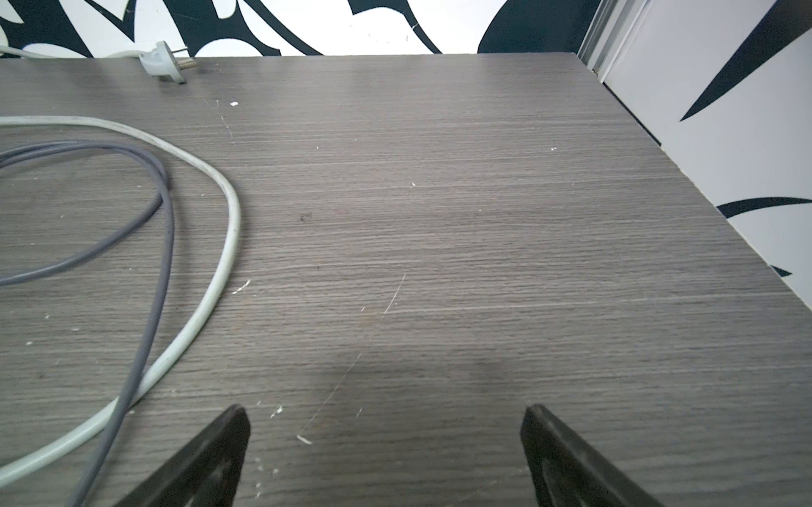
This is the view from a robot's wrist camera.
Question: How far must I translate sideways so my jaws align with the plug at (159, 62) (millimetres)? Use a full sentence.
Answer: The lateral move that lines the hand up with the plug at (159, 62) is 235mm to the left.

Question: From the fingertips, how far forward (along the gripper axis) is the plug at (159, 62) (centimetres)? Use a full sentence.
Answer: The gripper's remaining advance to be level with the plug at (159, 62) is 27.1cm.

